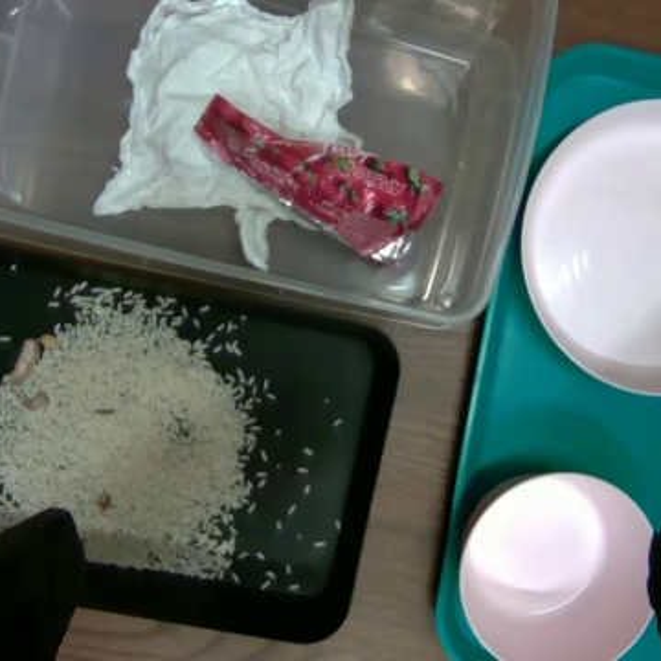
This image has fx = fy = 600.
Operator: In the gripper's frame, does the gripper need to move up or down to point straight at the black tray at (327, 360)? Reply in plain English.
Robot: In the tool frame, the vertical direction toward the black tray at (327, 360) is down.
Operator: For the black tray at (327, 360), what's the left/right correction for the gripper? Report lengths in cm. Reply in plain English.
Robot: Centering the tool tip on the black tray at (327, 360) calls for a sideways translation of 2.6 centimeters to the left.
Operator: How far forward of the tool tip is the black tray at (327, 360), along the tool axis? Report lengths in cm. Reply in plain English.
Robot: The forward offset of the black tray at (327, 360) from the gripper's fingertips along the approach axis is 25.8 centimeters.
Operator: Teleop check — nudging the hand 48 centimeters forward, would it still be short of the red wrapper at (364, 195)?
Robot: no
